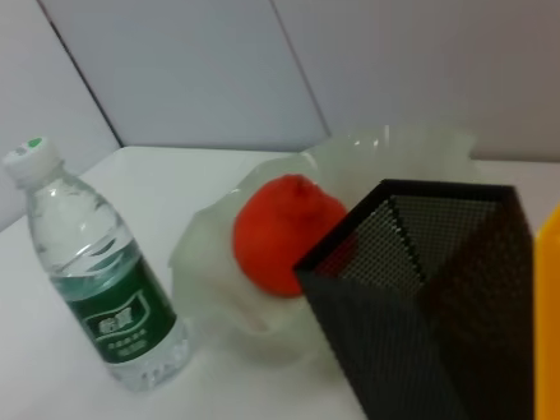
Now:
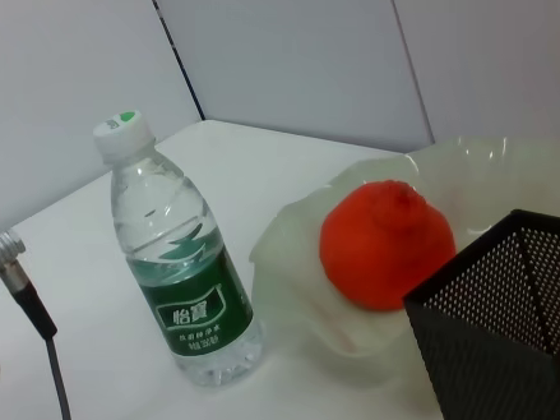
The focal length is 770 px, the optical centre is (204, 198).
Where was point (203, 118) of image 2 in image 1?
[121, 145]
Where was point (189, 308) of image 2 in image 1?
[114, 316]
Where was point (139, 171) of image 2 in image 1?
[53, 194]
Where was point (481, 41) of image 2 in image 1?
[356, 41]
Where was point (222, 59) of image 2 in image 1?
[130, 86]
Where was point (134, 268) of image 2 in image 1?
[58, 286]
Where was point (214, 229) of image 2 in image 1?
[131, 240]
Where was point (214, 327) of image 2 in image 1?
[140, 331]
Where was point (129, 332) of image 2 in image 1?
[64, 353]
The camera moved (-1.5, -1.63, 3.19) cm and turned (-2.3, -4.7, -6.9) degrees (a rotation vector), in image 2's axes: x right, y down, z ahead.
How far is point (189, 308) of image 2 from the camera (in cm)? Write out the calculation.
Same point in image 1: (114, 316)
Lens distortion: small
Without the rotation = (114, 316) rotated by (2.3, 4.7, 6.9) degrees = (166, 276)
Disparity in y = 276 − 308 = -32 px
Pixels from centre = 276 − 198 = 78 px
Depth = (focal length × move down − pixels from centre × move ahead) / disparity = (770 × (-1.63) − 78 × 3.19) / (-32) = (-1255.1 − 248.82) / (-32) = -1503.92 / (-32) = 47.0 cm
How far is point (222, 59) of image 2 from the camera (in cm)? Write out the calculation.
Same point in image 1: (130, 86)
Lens distortion: small
Without the rotation = (130, 86) rotated by (2.3, 4.7, 6.9) degrees = (209, 50)
Disparity in x = 209 − 222 = -13 px
Pixels from centre = 209 − 204 = 5 px
Depth = (focal length × move right − pixels from centre × move ahead) / disparity = (770 × (-1.5) − 5 × 3.19) / (-13) = (-1155 − 15.95) / (-13) = -1170.95 / (-13) = 90.1 cm
